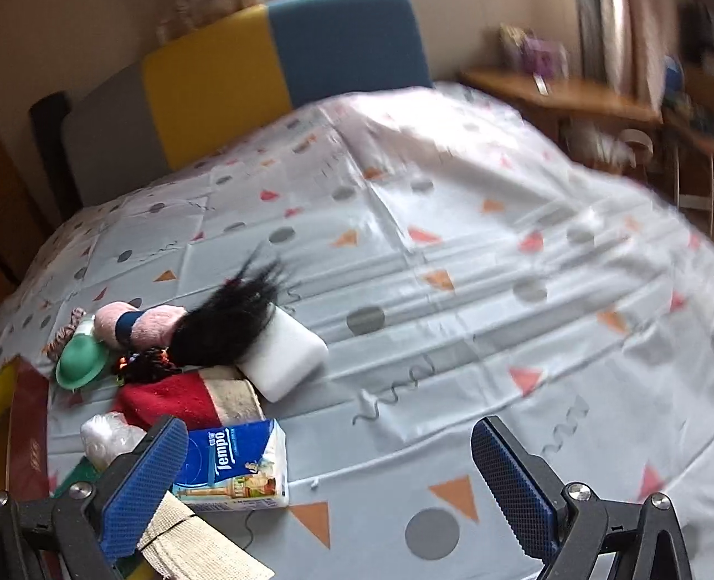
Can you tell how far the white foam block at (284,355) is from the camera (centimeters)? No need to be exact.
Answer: About 23 centimeters
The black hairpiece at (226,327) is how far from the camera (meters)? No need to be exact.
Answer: About 0.24 meters
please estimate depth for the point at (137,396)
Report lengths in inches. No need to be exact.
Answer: About 8 inches
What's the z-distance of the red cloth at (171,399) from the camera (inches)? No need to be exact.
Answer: About 8 inches
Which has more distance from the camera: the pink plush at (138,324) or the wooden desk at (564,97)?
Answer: The wooden desk
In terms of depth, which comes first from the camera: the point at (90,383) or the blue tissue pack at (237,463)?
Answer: The blue tissue pack at (237,463)
